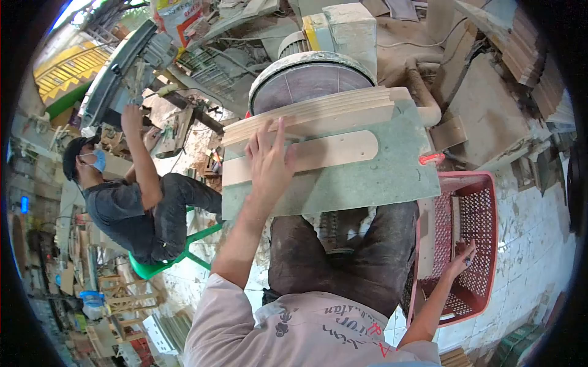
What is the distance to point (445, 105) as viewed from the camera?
0.776m

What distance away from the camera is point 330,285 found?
0.413m

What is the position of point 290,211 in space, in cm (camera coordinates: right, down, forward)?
(-1.0, 5.1, 40.2)

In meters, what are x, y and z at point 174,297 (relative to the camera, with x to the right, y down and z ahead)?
(-1.067, 0.965, 1.196)

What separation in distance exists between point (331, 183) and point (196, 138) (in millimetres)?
1459

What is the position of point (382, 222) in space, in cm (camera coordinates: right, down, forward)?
(23.9, 9.4, 47.4)

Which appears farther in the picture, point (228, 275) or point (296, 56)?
point (228, 275)

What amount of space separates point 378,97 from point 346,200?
22.0 centimetres

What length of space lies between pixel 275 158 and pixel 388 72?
46.63 inches

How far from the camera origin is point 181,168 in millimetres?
1450

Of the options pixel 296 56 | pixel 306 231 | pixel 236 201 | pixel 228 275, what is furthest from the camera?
pixel 306 231

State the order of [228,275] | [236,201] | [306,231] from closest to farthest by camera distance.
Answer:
1. [228,275]
2. [236,201]
3. [306,231]

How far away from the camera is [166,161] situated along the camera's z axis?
148.5 cm

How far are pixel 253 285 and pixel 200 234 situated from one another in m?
0.439

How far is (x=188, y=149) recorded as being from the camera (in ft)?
4.703

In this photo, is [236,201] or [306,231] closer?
[236,201]

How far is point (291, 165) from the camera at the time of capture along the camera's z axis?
0.352 m

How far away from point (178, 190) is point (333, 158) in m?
0.614

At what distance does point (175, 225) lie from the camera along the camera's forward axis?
0.700 metres

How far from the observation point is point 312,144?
0.401m

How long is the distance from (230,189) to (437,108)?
796 millimetres

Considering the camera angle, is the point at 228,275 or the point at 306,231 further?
the point at 306,231

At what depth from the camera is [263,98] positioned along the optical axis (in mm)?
368
